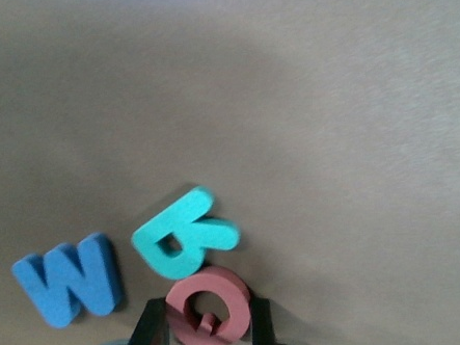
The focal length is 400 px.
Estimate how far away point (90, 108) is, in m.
0.148
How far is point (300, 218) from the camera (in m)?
0.148
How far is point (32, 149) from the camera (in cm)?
15.3
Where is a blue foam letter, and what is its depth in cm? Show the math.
Pixel: (70, 277)
Edge pixels: (29, 297), (114, 269)
Apparent span = √((114 − 29)² + (297 − 269)²) = 89 px
True span ≈ 3.6 cm
Distance = focal length × true span ÷ apparent span = 400 × 3.6 ÷ 89 = 16.2 cm
